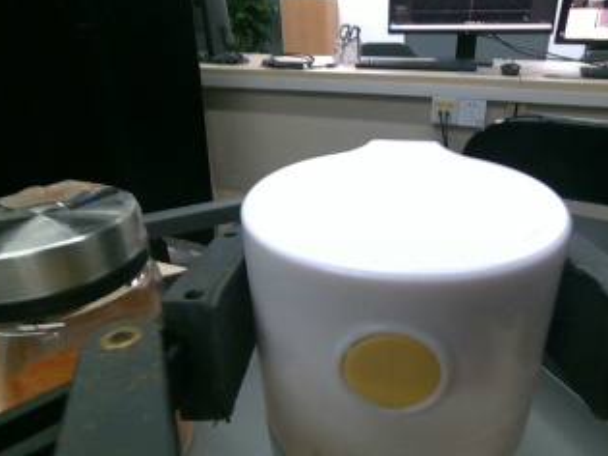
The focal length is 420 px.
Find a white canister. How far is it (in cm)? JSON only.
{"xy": [408, 238], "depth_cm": 6.5}
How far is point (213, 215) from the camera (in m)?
0.28
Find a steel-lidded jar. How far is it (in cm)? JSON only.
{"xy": [53, 273], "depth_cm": 13.6}
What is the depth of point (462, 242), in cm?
6.4
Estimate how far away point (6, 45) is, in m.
1.17
